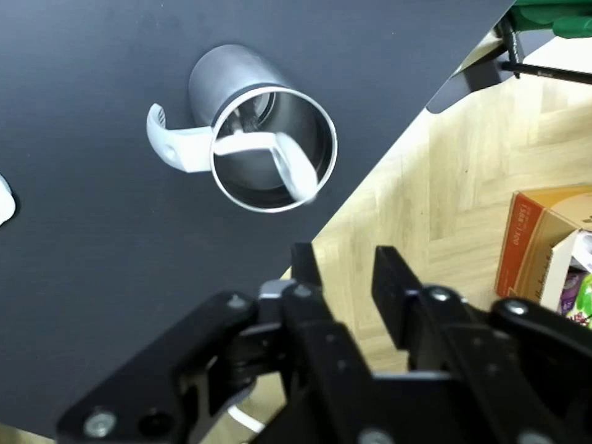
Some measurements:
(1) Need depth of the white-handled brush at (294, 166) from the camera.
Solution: 299mm
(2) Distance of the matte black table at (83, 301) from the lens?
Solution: 559mm
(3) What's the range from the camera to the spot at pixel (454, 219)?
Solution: 1581mm
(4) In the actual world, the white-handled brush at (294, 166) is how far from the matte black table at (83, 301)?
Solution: 399mm
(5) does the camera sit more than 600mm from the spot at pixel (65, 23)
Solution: No
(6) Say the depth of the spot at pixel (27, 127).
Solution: 457mm
